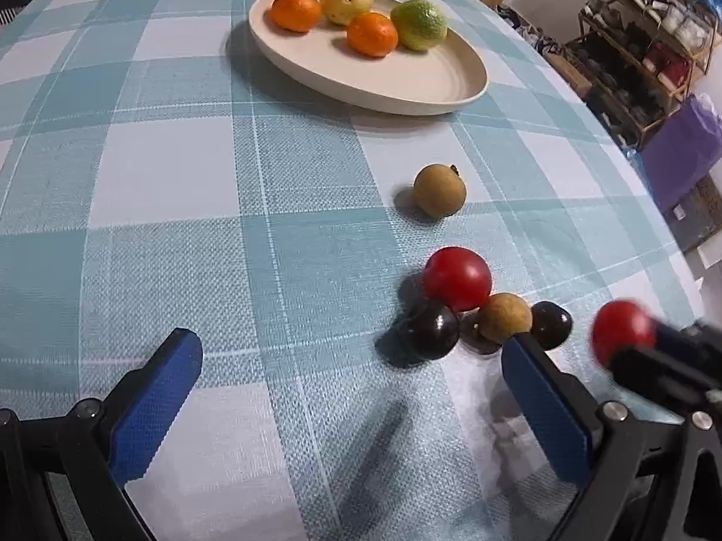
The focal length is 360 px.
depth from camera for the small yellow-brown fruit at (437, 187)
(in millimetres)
192

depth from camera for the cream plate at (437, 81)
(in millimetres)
296

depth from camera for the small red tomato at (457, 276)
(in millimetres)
157

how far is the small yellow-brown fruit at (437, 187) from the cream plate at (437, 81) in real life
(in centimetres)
15.4

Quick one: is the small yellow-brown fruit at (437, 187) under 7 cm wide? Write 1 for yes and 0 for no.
1

